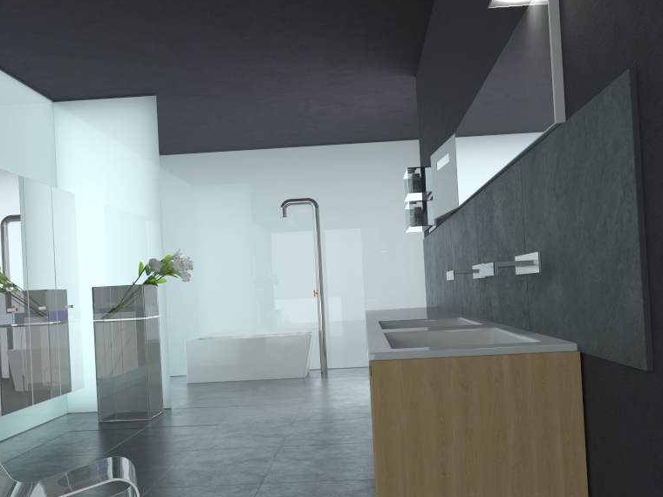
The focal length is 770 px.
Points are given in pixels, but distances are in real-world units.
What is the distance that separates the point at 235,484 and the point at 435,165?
2940 millimetres

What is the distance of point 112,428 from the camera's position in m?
7.96

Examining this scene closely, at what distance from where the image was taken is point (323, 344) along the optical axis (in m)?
12.2

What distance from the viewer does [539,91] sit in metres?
2.99

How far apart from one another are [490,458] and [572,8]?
1.56 m

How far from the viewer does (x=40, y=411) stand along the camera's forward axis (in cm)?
846

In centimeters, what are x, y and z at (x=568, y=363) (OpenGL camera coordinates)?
(82, -40, -268)

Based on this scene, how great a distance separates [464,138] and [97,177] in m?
5.64

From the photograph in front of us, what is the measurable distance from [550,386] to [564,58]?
1.15 metres

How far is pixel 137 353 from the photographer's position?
27.6 ft

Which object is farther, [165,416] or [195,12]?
[165,416]

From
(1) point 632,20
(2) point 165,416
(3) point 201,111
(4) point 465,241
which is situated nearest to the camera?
(1) point 632,20

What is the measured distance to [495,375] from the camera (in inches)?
106

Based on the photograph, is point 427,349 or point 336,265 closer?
point 427,349

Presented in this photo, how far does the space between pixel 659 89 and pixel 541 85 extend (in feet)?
3.49

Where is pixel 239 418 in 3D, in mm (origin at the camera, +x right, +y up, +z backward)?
(-980, -1817, -8165)

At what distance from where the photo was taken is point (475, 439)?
2677 mm

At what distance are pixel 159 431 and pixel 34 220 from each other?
96.3 inches

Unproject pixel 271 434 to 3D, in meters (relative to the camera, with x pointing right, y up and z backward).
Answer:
(-0.56, -1.74, -7.15)

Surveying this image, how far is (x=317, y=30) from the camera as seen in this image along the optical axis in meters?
7.42

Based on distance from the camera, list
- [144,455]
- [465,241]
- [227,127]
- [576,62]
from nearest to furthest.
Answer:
1. [576,62]
2. [465,241]
3. [144,455]
4. [227,127]

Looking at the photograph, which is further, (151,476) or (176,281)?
(176,281)

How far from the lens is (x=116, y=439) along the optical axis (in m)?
7.35
